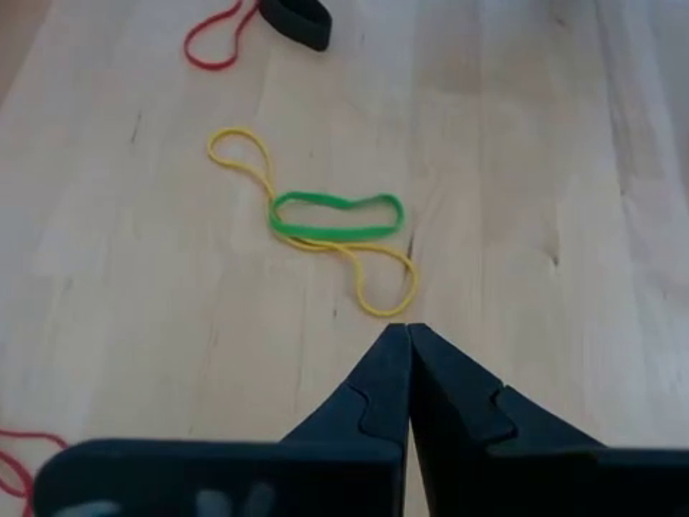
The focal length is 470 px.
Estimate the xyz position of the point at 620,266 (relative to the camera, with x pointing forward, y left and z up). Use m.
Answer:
(0.275, -0.165, -0.005)

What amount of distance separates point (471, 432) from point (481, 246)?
8.57 inches

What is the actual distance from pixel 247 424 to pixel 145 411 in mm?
46

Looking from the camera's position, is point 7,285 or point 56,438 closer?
point 56,438

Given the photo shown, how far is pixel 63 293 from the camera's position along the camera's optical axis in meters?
0.23

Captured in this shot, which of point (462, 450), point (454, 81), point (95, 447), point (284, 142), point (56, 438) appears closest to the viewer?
point (95, 447)

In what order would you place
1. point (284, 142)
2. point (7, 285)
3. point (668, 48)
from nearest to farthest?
1. point (7, 285)
2. point (284, 142)
3. point (668, 48)

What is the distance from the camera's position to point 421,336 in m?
0.10

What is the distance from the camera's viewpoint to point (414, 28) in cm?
32.6

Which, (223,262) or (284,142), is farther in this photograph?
(284,142)

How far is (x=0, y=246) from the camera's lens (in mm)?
230

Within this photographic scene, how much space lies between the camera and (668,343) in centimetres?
25.9

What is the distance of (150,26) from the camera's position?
295mm

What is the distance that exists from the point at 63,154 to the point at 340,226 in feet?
0.51

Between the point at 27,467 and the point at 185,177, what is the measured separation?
0.15 meters

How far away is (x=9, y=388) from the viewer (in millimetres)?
206

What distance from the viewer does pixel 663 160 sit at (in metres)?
0.31

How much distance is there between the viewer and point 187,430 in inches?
8.23

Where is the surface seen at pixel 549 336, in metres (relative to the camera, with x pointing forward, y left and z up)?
(0.251, -0.111, -0.043)

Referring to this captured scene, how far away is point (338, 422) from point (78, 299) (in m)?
0.21

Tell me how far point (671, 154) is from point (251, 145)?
0.28m

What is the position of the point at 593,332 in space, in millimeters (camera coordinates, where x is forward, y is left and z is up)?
(255, -138, -41)

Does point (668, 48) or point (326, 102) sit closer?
point (326, 102)
